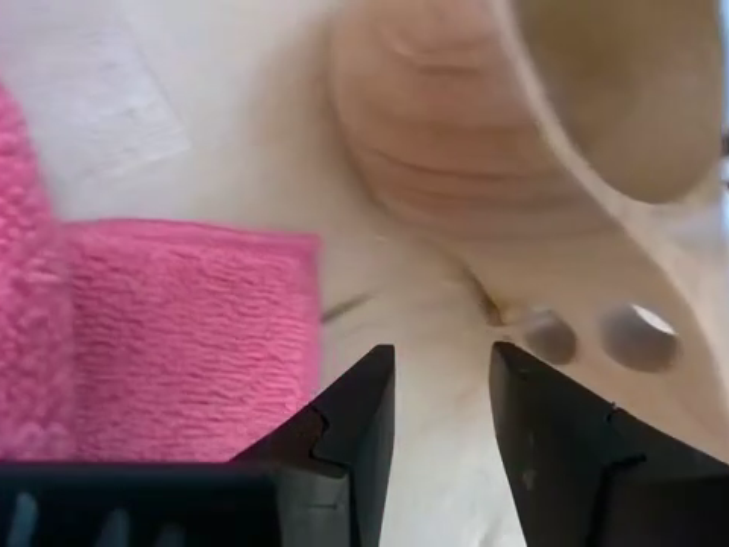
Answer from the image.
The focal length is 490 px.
(1) Not the pixel distance, the real one: how far is the spot at [539, 464] from the spot at [354, 388]? Report lengths in centimetres. No need to be exact.
Solution: 3cm
(2) Not the pixel distance, the real one: how far is the spot at [148, 514] from the spot at [555, 411]?
a: 6cm
b: 24cm
c: 12cm
Solution: a
(3) Not the pixel distance, the real one: how far is the spot at [208, 512] from the spot at [567, 467]?
a: 8cm
b: 5cm
Solution: b
